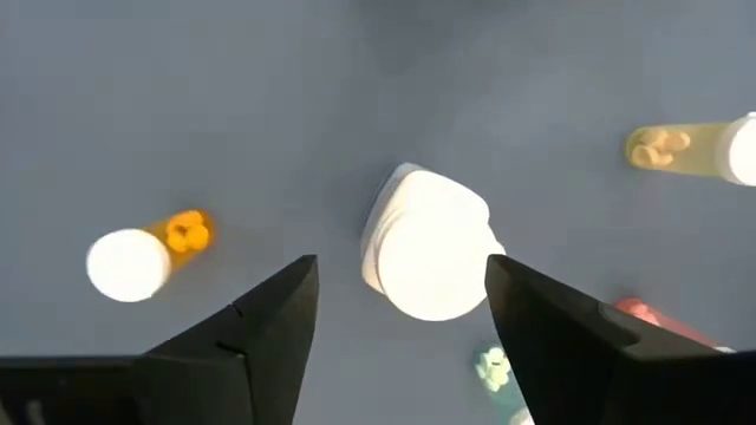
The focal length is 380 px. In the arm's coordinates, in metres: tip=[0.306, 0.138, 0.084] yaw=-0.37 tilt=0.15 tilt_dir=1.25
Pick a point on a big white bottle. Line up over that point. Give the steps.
Big white bottle: pixel (431, 241)
Going straight down, the gripper lands at: (403, 268)
Offset right in the image ≈ 0.009 m
Offset up in the image ≈ 0.008 m
Image right, in the arm's axes = (cos(yaw), sin(yaw)) = (cos(-0.37), sin(-0.37)) = (0.932, -0.362)
Image up, in the arm's axes = (-sin(yaw), cos(yaw)) = (0.362, 0.932)
Move = offset right × image right + offset up × image up = 0.009 × (0.932, -0.362) + 0.008 × (0.362, 0.932) = (0.011, 0.004) m
Goal = tip + move = (0.306, 0.138) + (0.011, 0.004) = (0.317, 0.142) m
Length of the move = √(0.011² + 0.004²) = 0.012 m
Lined up before the move (within 0.02 m)? 0.012 < 0.02, so yes
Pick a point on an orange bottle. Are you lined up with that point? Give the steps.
Orange bottle: pixel (143, 255)
Going straight down, the gripper lands at: (403, 268)
Offset right in the image ≈ -0.093 m
Offset up in the image ≈ -0.003 m
Image right, in the arm's axes = (cos(yaw), sin(yaw)) = (cos(-0.37), sin(-0.37)) = (0.932, -0.362)
Image up, in the arm's axes = (-sin(yaw), cos(yaw)) = (0.362, 0.932)
Move = offset right × image right + offset up × image up = -0.093 × (0.932, -0.362) + (-0.003) × (0.362, 0.932) = (-0.088, 0.031) m
Goal = tip + move = (0.306, 0.138) + (-0.088, 0.031) = (0.218, 0.169) m
Length of the move = √((-0.088)² + 0.031²) = 0.093 m
Lined up (within 0.02 m)? 0.093 ≥ 0.02, so no
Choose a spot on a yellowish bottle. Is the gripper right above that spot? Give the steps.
Yellowish bottle: pixel (684, 149)
Going straight down, the gripper lands at: (403, 268)
Offset right in the image ≈ 0.126 m
Offset up in the image ≈ 0.035 m
Image right, in the arm's axes = (cos(yaw), sin(yaw)) = (cos(-0.37), sin(-0.37)) = (0.932, -0.362)
Image up, in the arm's axes = (-sin(yaw), cos(yaw)) = (0.362, 0.932)
Move = offset right × image right + offset up × image up = 0.126 × (0.932, -0.362) + 0.035 × (0.362, 0.932) = (0.130, -0.013) m
Goal = tip + move = (0.306, 0.138) + (0.130, -0.013) = (0.436, 0.125) m
Length of the move = √(0.130² + (-0.013)²) = 0.131 m
Lined up (within 0.02 m)? 0.131 ≥ 0.02, so no
